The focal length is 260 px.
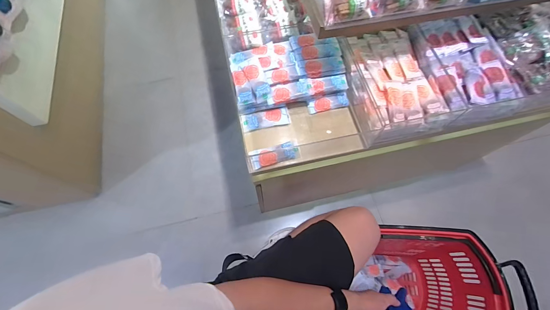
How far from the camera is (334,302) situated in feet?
1.536

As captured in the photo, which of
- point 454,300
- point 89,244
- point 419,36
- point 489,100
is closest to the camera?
point 489,100

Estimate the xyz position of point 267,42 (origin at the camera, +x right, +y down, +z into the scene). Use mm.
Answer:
(-19, -302, 691)

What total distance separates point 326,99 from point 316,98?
28 millimetres

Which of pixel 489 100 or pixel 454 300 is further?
pixel 454 300

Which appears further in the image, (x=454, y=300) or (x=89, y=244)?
(x=89, y=244)

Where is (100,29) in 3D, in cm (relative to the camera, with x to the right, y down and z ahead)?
(-102.3, -73.7, 150.6)

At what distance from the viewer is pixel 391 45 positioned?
65.4cm

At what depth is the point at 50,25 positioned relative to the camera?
3.237 ft

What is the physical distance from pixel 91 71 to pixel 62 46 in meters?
0.187

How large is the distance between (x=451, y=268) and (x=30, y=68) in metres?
1.572

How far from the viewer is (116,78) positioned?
1.350 metres

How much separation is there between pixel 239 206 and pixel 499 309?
91.4 centimetres

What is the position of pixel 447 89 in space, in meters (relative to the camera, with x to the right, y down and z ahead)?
(0.413, -0.157, 0.613)

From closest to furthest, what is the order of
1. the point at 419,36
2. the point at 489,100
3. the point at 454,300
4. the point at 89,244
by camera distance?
the point at 489,100
the point at 419,36
the point at 454,300
the point at 89,244

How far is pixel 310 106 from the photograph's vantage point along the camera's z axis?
26.26 inches

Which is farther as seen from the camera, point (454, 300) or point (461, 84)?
point (454, 300)

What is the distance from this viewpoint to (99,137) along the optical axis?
4.057 ft

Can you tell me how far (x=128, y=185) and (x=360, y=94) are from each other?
41.09 inches

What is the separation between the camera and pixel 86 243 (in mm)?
1053

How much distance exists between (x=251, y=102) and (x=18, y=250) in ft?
4.039

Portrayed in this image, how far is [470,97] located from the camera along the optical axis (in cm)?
60.7

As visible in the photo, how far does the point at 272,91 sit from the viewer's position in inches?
24.95
